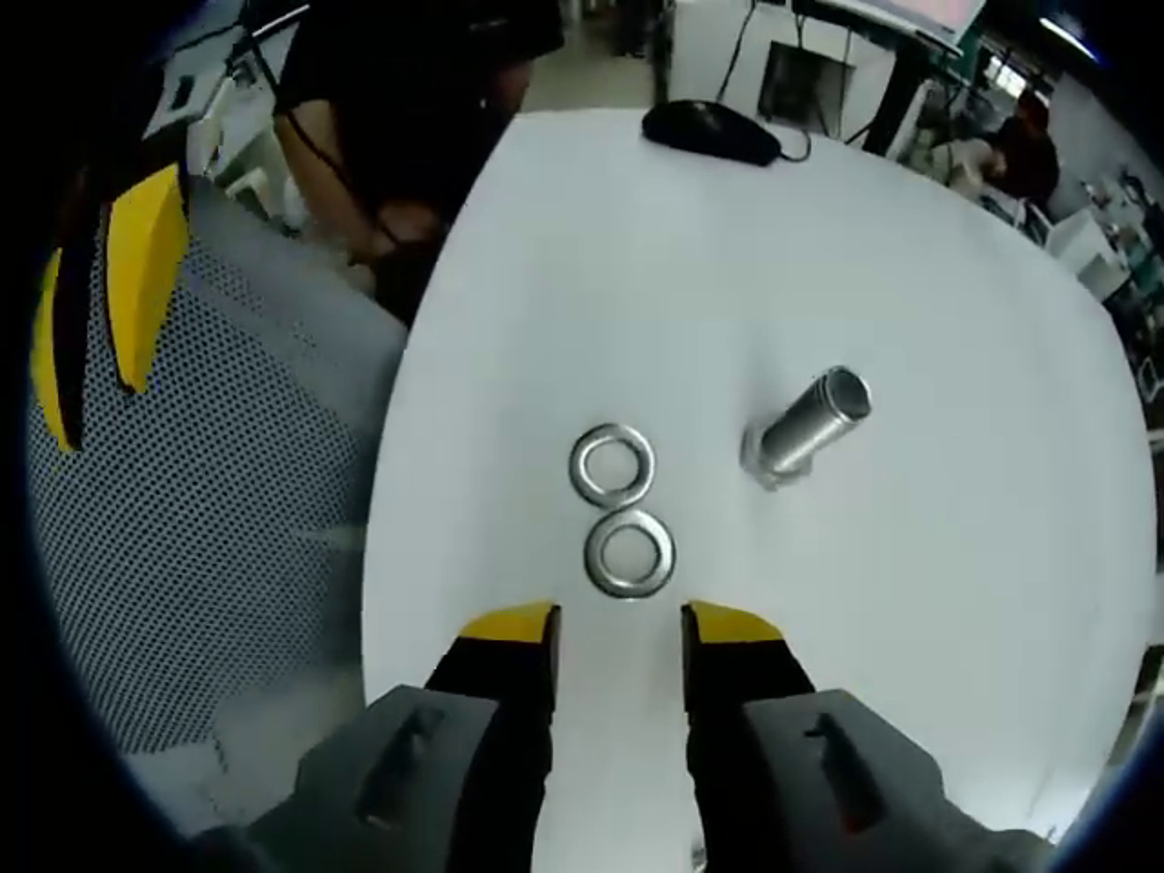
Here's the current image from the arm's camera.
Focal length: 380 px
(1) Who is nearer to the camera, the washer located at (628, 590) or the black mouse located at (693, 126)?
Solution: washer
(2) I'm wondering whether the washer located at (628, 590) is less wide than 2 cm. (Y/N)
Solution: N
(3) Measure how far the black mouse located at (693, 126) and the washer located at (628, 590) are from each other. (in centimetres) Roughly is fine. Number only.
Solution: 32
